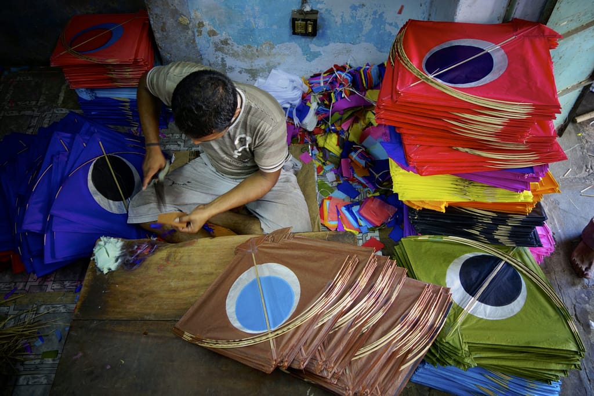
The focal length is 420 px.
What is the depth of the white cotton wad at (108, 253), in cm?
200.4
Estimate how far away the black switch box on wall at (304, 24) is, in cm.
302.7
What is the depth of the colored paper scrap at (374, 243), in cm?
289.1
